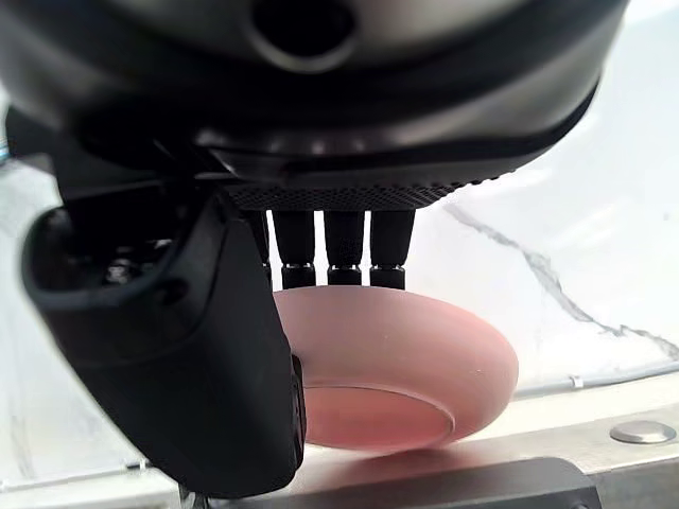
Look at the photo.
The vector from the surface at [667, 164] to the surface at [638, 385] has a length of 22 centimetres.
The scene depth at the surface at [667, 164] is 31 centimetres.
Seen from the camera, the surface at [476, 386] lies at a depth of 13 centimetres.
